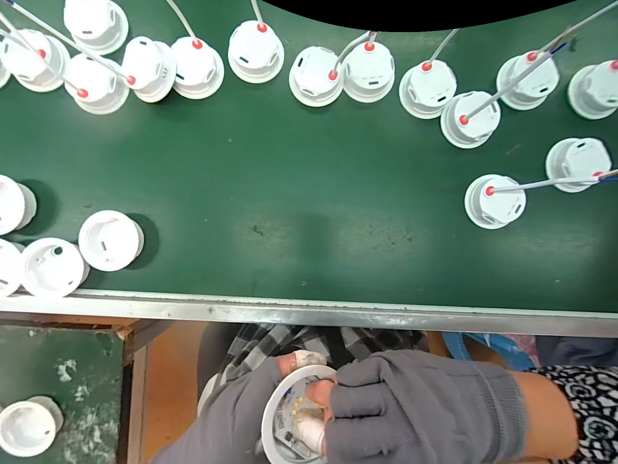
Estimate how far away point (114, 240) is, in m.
0.323
